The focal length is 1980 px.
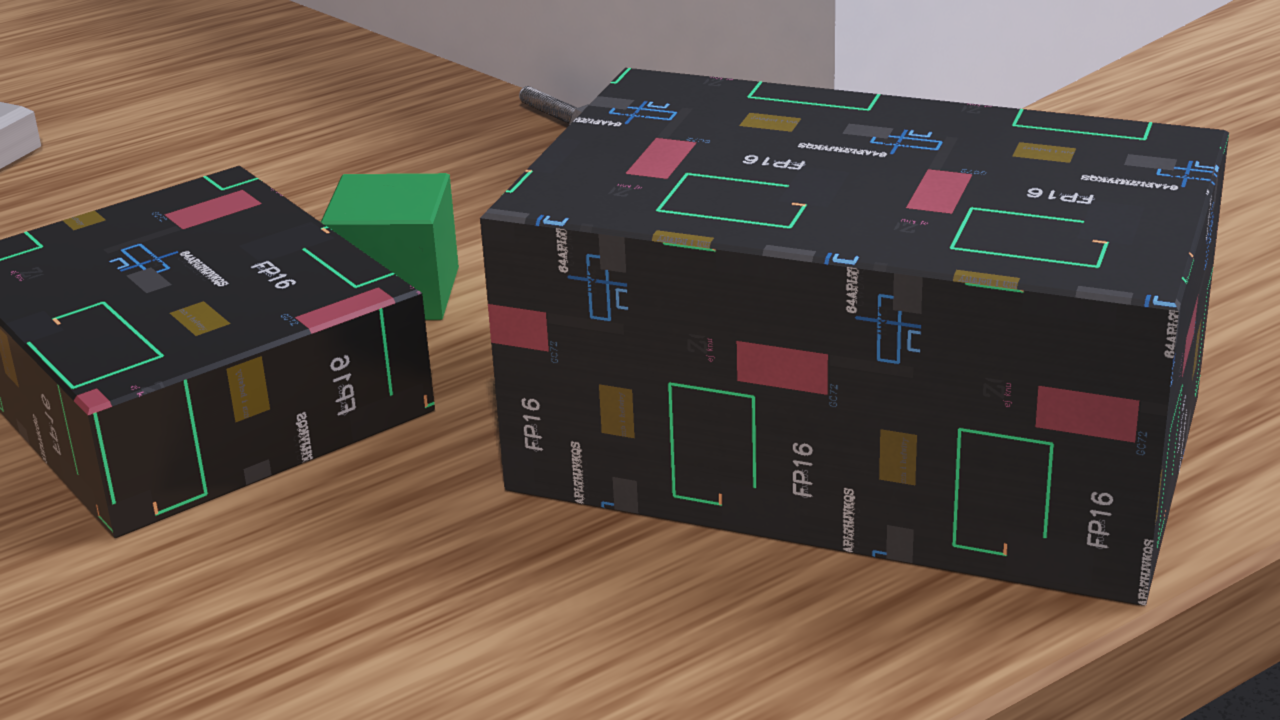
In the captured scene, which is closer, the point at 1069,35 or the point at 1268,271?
the point at 1268,271

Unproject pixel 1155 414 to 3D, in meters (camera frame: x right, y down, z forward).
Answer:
(0.084, 0.009, 0.324)

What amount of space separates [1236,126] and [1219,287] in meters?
0.090

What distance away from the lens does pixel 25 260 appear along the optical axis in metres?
0.413

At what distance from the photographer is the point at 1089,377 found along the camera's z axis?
1.067 ft

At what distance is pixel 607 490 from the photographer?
0.373 meters

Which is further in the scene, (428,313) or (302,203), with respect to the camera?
(302,203)

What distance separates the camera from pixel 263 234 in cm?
41.9

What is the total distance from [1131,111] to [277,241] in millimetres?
238

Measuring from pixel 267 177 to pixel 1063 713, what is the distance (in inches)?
10.46

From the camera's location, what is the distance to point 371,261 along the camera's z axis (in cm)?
40.6

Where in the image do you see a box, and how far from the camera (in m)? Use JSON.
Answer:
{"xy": [860, 323], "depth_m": 0.336}

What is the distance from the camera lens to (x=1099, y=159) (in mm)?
361

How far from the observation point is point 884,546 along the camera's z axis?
35.7cm

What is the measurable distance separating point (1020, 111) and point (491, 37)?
0.707ft

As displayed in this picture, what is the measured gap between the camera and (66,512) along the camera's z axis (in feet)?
1.257

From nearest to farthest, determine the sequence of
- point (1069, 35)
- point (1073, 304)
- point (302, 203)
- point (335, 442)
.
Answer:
point (1073, 304), point (335, 442), point (302, 203), point (1069, 35)

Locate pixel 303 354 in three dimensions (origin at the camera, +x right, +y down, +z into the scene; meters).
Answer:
(-0.065, -0.001, 0.383)
